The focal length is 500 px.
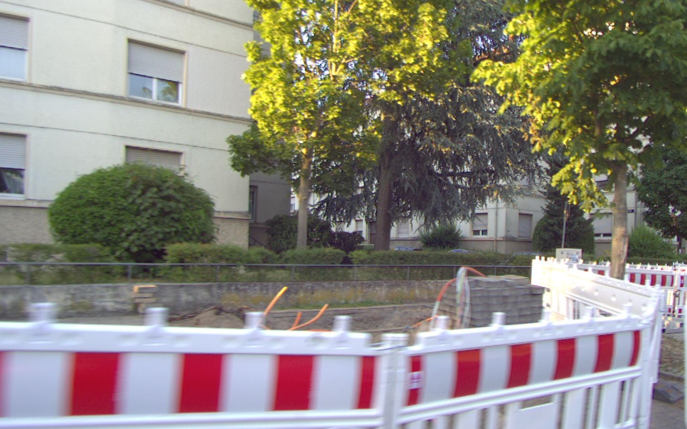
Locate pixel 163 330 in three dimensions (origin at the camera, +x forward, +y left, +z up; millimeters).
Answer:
(6768, 2397, -1490)

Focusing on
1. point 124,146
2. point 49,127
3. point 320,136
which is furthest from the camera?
point 124,146

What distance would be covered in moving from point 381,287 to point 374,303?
73 cm

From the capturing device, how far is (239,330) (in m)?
6.88

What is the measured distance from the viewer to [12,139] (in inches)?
551

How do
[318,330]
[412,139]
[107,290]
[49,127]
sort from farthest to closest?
1. [412,139]
2. [49,127]
3. [318,330]
4. [107,290]

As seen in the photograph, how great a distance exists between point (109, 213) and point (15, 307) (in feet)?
8.58

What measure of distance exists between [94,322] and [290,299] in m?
3.62

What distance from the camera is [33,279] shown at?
7896 millimetres

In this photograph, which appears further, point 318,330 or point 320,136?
point 320,136

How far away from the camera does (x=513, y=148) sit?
1774cm

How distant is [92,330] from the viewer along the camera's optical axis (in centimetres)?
661

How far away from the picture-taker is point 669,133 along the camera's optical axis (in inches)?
275

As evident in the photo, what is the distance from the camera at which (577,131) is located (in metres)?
9.06

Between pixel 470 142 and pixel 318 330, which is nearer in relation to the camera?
pixel 318 330

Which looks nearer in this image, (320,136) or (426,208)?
(320,136)

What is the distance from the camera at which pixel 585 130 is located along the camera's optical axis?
27.0ft

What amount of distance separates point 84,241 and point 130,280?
0.98m

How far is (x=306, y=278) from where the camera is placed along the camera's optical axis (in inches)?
396

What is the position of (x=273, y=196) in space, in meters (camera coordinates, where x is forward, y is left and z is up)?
(24.35, 3.34, 0.81)

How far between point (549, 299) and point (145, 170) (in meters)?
7.85

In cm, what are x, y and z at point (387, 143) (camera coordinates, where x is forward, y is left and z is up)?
(1652, -147, 224)

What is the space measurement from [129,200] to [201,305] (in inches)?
111
